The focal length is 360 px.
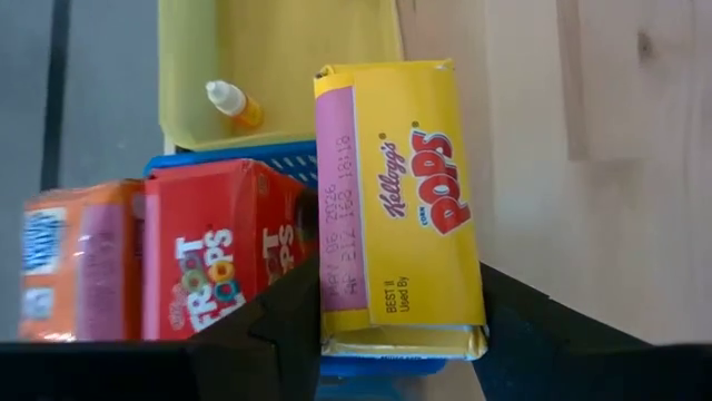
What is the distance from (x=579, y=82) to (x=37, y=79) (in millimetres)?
1756

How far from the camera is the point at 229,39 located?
0.256 metres

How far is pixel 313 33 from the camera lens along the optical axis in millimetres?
255

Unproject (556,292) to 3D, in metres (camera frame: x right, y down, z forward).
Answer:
(0.117, 0.052, 0.212)

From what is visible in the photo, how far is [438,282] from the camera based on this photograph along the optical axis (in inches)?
3.19

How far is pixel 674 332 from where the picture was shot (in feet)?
0.655

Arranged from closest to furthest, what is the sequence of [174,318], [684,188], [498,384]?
[498,384] → [174,318] → [684,188]

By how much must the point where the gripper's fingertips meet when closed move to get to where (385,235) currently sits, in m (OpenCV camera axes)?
(-0.004, -0.012, -0.025)

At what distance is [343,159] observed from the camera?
0.092 metres

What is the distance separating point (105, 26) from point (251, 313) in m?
1.647

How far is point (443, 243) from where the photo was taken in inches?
3.31

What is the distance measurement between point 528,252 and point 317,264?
0.549 ft

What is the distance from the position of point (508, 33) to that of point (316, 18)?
0.431ft

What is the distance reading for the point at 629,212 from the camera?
0.688ft

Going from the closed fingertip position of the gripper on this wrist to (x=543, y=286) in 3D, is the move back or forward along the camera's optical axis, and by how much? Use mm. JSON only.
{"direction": "forward", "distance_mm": 104}

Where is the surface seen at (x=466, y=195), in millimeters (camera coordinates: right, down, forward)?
(27, -2, 91)

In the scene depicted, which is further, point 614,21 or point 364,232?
point 614,21

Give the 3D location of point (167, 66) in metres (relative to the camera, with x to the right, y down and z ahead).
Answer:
(-0.107, -0.077, 0.199)

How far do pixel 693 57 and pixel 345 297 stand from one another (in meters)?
0.263

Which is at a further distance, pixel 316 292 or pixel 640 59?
pixel 640 59

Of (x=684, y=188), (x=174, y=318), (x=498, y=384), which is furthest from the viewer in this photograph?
(x=684, y=188)

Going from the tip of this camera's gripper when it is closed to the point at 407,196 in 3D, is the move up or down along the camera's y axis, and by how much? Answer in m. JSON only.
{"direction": "up", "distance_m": 0.021}

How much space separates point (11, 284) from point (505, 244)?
1.699m

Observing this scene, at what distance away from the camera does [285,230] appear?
0.128 metres

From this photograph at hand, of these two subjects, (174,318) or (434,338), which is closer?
(434,338)

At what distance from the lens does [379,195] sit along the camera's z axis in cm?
8.8

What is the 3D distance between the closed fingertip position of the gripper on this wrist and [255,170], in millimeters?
52
